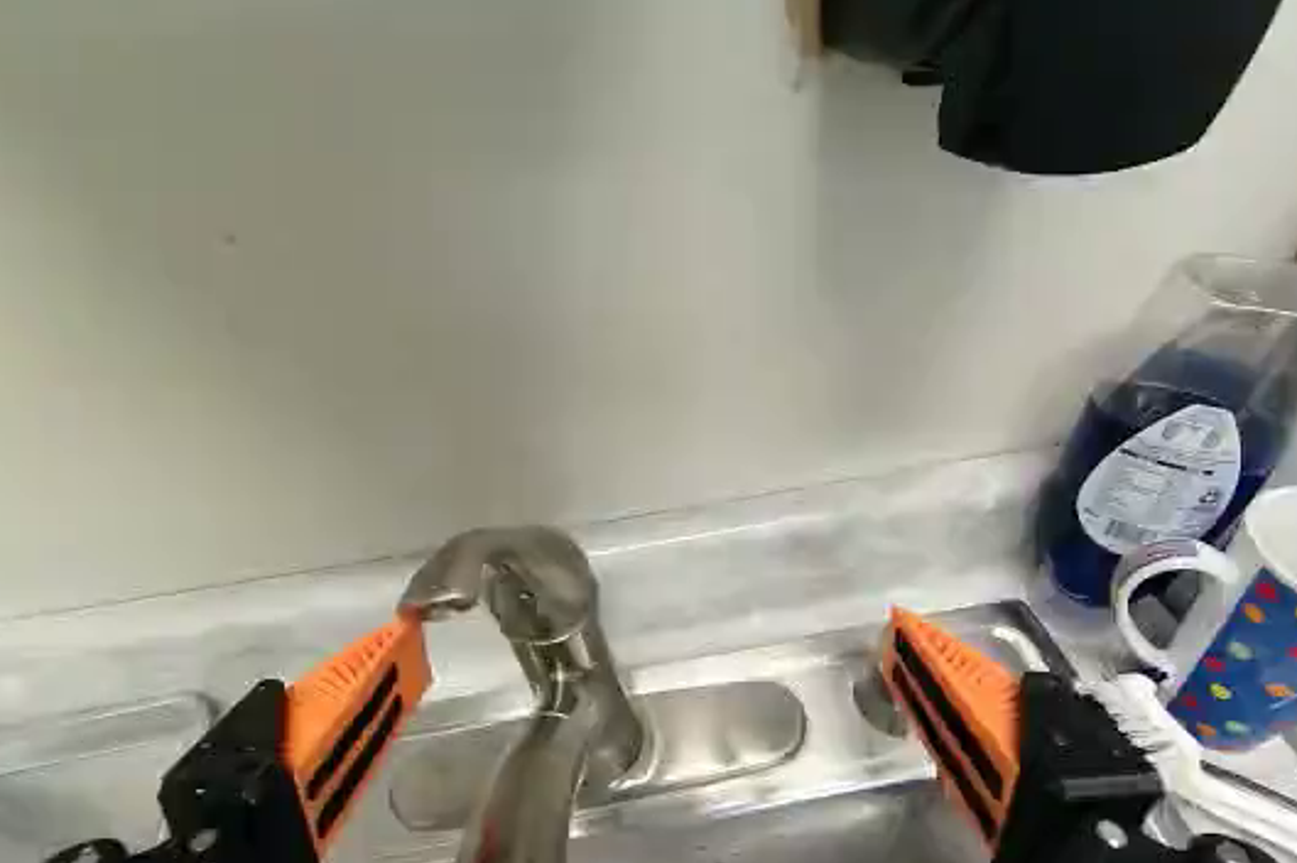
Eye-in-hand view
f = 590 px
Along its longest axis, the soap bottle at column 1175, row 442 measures twenty-one centimetres.
